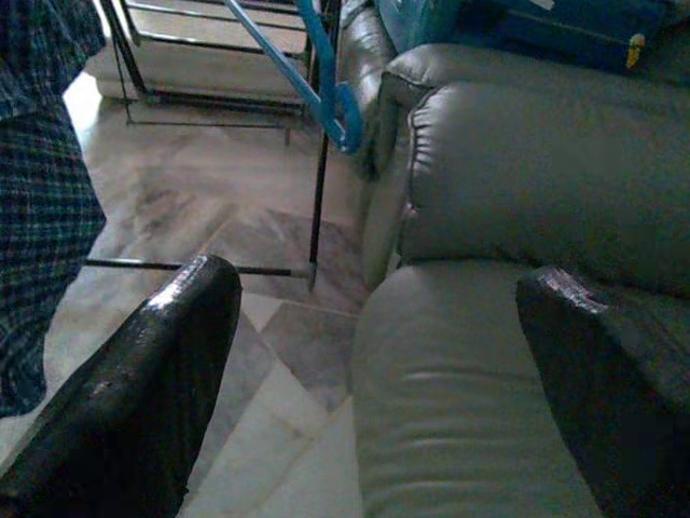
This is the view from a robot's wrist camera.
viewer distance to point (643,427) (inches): 2.5
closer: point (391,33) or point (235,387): point (235,387)
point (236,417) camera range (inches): 30.5
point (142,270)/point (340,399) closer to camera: point (340,399)
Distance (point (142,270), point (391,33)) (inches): 29.9
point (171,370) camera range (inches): 2.6
